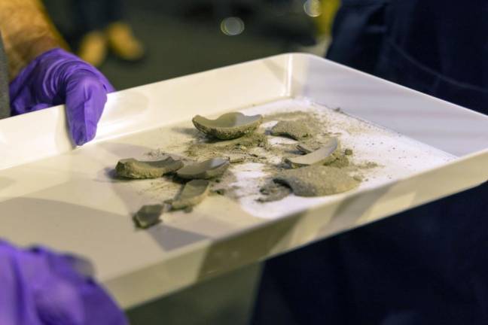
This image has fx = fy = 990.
distant one of the purple latex glove at (62, 89), the curved ceramic fragment at (316, 180):
The purple latex glove
length estimate for the curved ceramic fragment at (316, 180):
0.09 metres
the yellow boot at (124, 41) z distance from camera:
3.31 metres
